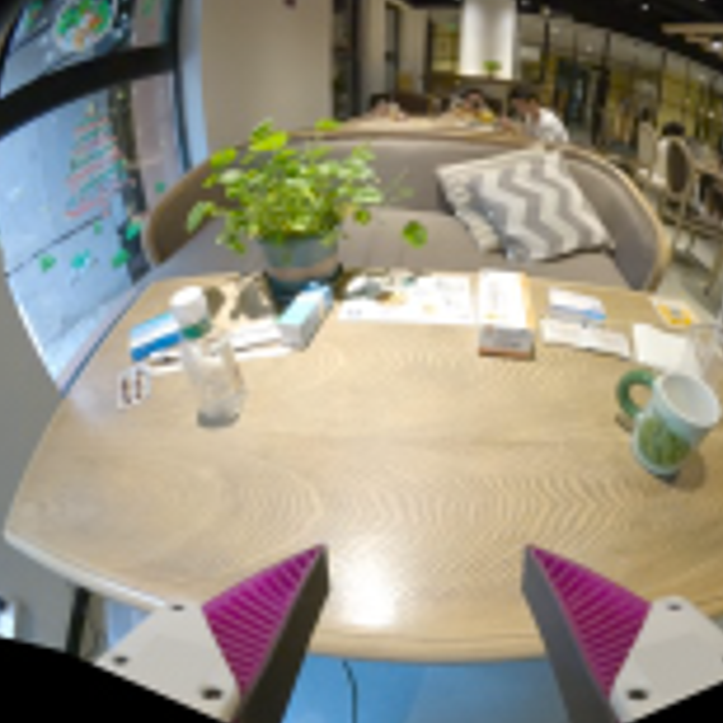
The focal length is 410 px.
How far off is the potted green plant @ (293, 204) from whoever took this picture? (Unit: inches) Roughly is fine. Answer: 22 inches.
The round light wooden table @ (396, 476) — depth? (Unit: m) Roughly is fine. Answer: I'd estimate 0.41 meters.
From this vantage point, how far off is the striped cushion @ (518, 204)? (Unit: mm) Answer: Around 1207 millimeters.
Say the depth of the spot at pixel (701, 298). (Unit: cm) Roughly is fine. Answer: Depth: 204 centimeters.
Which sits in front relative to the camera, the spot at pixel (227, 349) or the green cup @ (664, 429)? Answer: The green cup @ (664, 429) is nearer the lens.
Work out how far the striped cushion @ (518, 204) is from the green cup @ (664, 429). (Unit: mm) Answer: Roughly 1064 millimeters.
